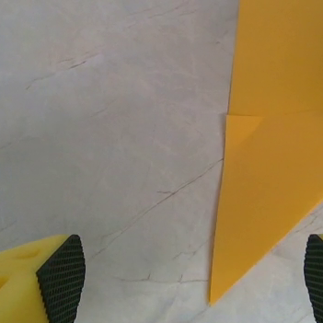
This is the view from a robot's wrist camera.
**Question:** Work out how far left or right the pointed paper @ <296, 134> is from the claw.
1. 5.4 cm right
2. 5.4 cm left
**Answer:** 1

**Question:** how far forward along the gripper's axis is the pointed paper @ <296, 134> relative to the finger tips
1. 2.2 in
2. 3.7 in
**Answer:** 2

